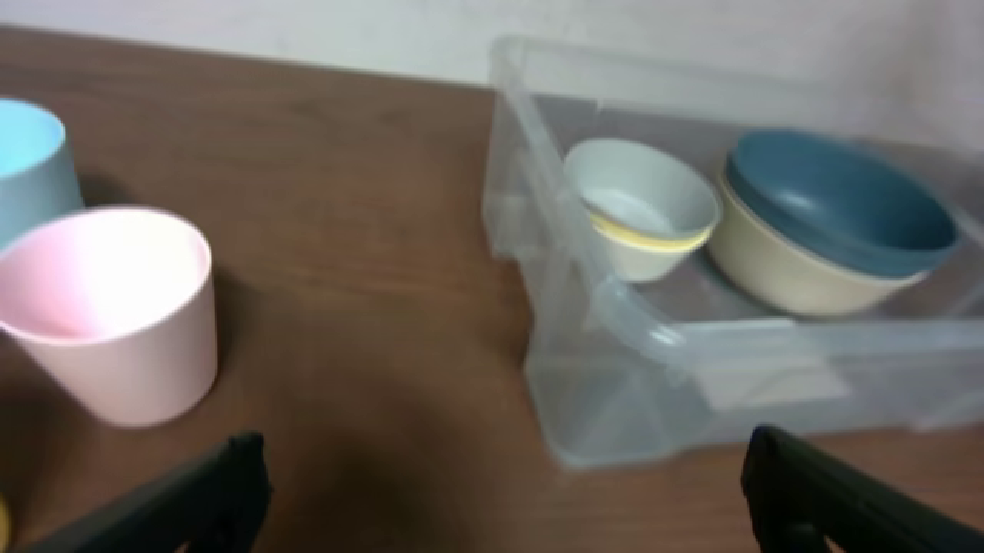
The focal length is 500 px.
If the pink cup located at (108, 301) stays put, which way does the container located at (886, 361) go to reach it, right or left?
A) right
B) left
B
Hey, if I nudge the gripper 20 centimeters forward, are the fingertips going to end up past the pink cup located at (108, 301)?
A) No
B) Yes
B
